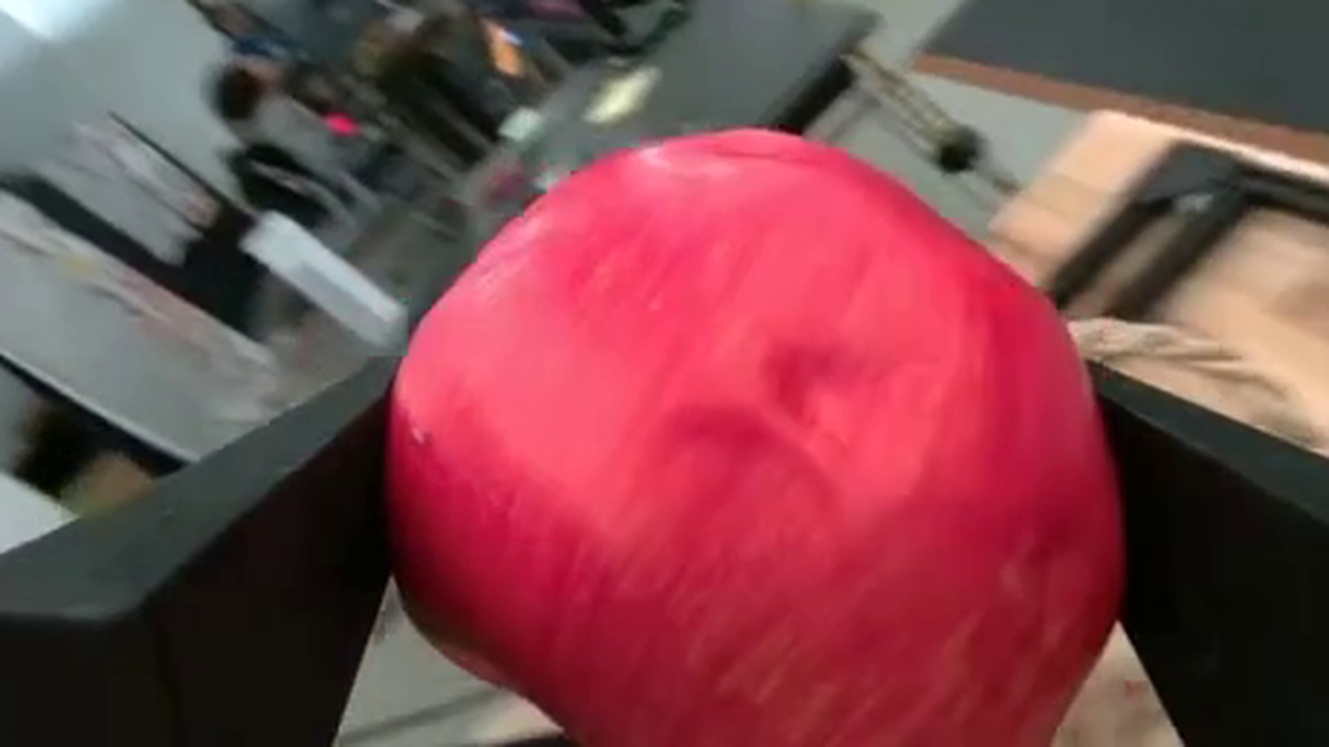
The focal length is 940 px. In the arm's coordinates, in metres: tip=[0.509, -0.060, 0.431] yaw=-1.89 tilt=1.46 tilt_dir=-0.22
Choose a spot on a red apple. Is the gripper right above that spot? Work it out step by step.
Red apple: at (751, 429)
Going straight down, the gripper lands at: (745, 394)
Offset right in the image ≈ 0.009 m
Offset up in the image ≈ -0.025 m
Image right, in the arm's axes = (cos(yaw), sin(yaw)) = (cos(-1.89), sin(-1.89)) = (-0.314, -0.949)
Image up, in the arm's axes = (-sin(yaw), cos(yaw)) = (0.949, -0.314)
Move = offset right × image right + offset up × image up = 0.009 × (-0.314, -0.949) + (-0.025) × (0.949, -0.314) = (-0.027, -0.001) m
Target = tip + move = (0.509, -0.060) + (-0.027, -0.001) = (0.482, -0.061) m
Distance to move = √((-0.027)² + (-0.001)²) = 0.027 m
Lined up (within 0.02 m)? 0.027 ≥ 0.02, so no
